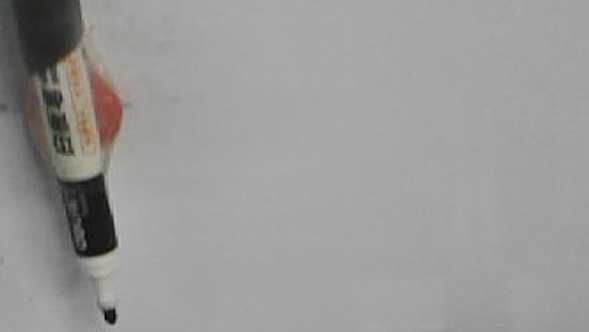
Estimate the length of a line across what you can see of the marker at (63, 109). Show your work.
True span ≈ 1.9 cm
Edges: (32, 116), (95, 103)
Span in pixels = √((95 − 32)² + (116 − 103)²) = 64 px
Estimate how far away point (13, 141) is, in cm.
28.5
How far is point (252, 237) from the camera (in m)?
0.31
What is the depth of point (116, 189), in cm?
29.5
